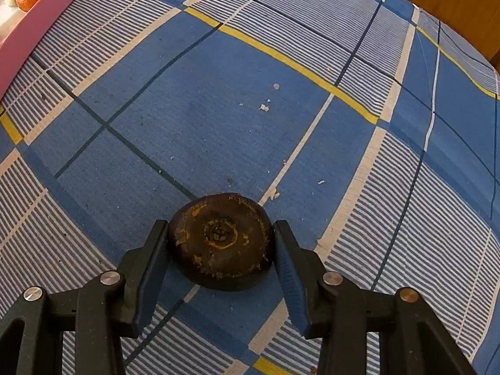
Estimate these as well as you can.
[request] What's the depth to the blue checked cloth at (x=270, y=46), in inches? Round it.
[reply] 7 in
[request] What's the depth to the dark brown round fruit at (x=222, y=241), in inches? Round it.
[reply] 4 in
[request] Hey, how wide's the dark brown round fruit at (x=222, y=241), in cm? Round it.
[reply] 4 cm
